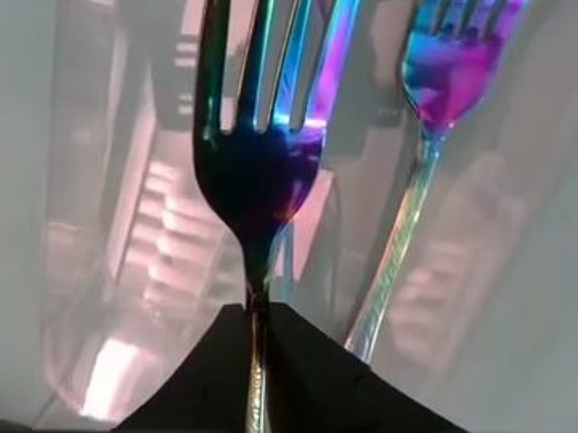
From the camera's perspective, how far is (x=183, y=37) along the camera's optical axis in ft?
0.469

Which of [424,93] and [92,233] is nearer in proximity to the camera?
[424,93]

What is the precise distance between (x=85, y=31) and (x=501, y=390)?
0.611 feet

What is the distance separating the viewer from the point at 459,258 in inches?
6.93

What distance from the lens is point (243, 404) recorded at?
2.50 inches

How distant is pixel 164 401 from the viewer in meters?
0.062

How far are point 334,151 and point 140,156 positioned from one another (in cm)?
5.9

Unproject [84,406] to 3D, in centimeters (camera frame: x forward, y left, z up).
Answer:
(20.7, 8.7, -8.1)

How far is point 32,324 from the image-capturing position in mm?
190

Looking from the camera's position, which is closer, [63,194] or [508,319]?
[63,194]

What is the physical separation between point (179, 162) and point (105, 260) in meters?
0.048

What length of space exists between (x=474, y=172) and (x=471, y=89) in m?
0.027

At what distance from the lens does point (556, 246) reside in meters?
0.174

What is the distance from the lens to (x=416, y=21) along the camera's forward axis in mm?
141

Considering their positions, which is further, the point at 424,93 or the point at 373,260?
the point at 373,260

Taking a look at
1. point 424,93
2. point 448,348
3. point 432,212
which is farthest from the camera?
point 448,348

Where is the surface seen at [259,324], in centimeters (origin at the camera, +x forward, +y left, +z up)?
(9.4, 0.6, -2.0)

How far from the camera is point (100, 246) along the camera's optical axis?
0.174 metres

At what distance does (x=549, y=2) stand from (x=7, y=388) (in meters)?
0.233

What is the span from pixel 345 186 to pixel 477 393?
0.321 feet

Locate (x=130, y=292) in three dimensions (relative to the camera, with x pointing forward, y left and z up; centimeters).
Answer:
(18.2, 5.8, -2.8)

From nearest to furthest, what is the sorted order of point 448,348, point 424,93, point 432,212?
point 424,93
point 432,212
point 448,348

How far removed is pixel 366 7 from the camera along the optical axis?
0.459ft
